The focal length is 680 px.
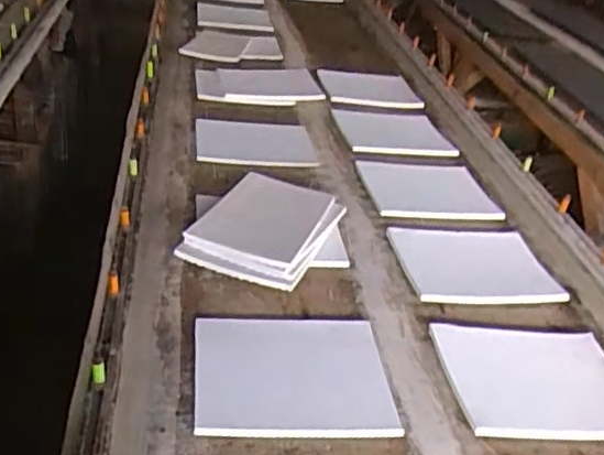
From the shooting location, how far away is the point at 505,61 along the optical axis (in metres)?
2.22

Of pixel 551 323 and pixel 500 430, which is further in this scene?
pixel 551 323

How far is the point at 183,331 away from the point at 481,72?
185.7cm

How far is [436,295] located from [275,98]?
30.43 inches

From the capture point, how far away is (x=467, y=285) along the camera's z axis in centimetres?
116.5

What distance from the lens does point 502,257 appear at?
1.26m

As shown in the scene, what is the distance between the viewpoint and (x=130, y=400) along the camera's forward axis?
0.88 meters

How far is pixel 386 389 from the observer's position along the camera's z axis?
0.93 m

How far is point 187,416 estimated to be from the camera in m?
0.86

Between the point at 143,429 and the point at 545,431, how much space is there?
52.5cm

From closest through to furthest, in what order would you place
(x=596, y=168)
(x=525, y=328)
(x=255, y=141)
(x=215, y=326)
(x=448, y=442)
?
(x=448, y=442) → (x=215, y=326) → (x=525, y=328) → (x=255, y=141) → (x=596, y=168)

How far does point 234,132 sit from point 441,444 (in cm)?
91.0

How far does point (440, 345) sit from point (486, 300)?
0.494ft

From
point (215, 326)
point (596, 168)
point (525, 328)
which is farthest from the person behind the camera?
point (596, 168)

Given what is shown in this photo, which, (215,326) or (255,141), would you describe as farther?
(255,141)

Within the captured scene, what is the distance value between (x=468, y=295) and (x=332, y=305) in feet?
0.79

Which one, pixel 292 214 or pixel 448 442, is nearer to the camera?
pixel 448 442

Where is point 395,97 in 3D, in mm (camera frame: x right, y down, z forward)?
(244, -340, 1772)

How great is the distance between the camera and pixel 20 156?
2.02 meters

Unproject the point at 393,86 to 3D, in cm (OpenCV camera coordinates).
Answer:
(24.4, -37.6, 180.9)

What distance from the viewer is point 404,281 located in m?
1.17

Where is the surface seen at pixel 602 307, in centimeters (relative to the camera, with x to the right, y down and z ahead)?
(50.9, 13.6, 116.3)

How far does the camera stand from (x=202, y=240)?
3.607ft
